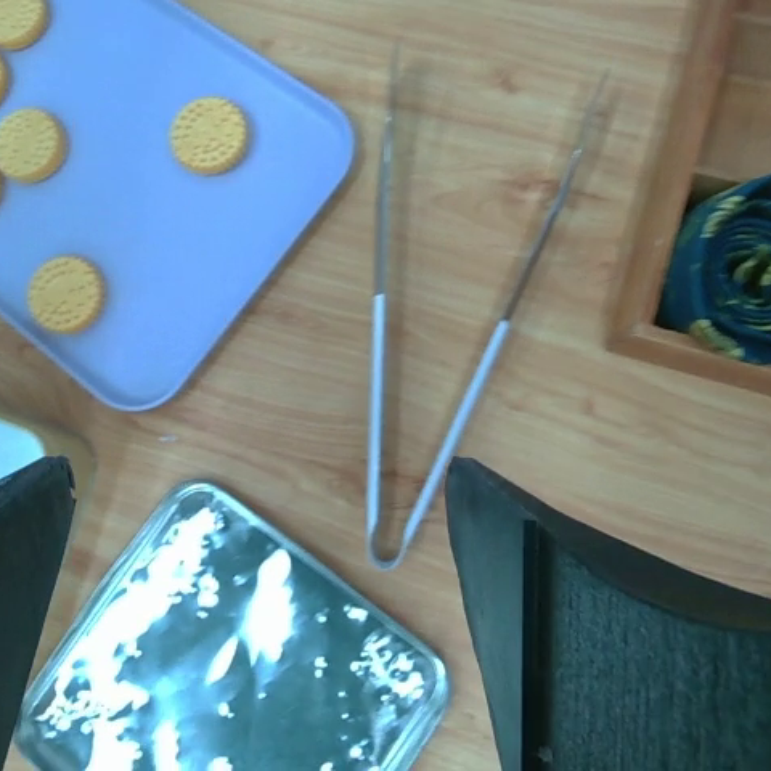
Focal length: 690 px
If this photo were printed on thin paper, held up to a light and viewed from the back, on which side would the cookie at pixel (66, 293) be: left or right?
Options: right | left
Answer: right
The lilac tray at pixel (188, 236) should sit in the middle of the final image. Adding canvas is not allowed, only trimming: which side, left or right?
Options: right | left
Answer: right
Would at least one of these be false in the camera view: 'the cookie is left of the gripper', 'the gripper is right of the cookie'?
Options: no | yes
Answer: no
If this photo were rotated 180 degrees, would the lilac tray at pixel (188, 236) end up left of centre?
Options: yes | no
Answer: no
